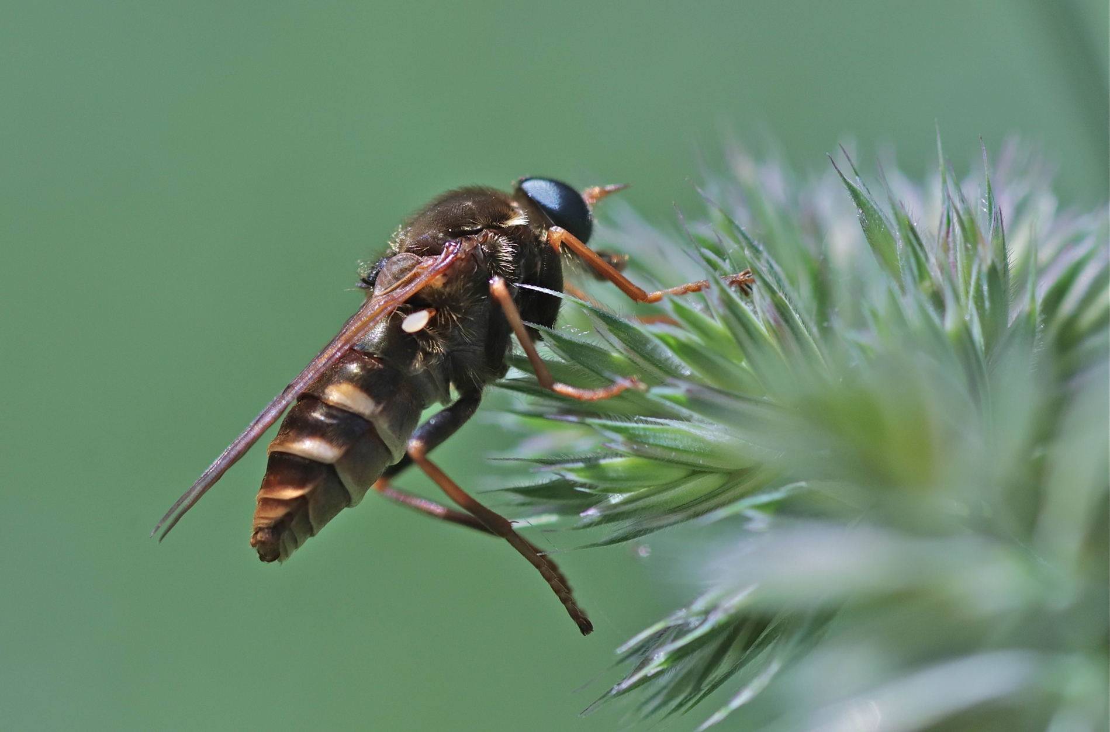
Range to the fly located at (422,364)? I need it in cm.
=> 2.8 cm.
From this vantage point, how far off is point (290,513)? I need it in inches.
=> 1.0 in.
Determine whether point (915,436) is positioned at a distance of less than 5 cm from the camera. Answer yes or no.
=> Yes.
